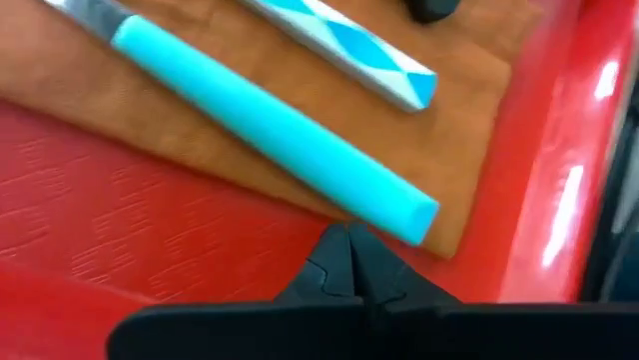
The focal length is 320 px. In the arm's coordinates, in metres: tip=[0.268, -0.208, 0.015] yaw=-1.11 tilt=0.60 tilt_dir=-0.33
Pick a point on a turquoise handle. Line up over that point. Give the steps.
Turquoise handle: at (290, 135)
Spot straight below the gripper: (332, 235)
Error right in the image ≈ -0.021 m
Error up in the image ≈ 0.034 m
Image right, in the arm's axes = (cos(yaw), sin(yaw)) = (cos(-1.11), sin(-1.11)) = (0.445, -0.896)
Image up, in the arm's axes = (-sin(yaw), cos(yaw)) = (0.896, 0.445)
Move = error right · image right + error up · image up = -0.021 · (0.445, -0.896) + 0.034 · (0.896, 0.445) = (0.021, 0.034) m
Goal = tip + move = (0.268, -0.208) + (0.021, 0.034) = (0.289, -0.174) m
Length of the move = √(0.021² + 0.034²) = 0.040 m
Lined up before moving (within 0.02 m)? 0.040 ≥ 0.02, so no
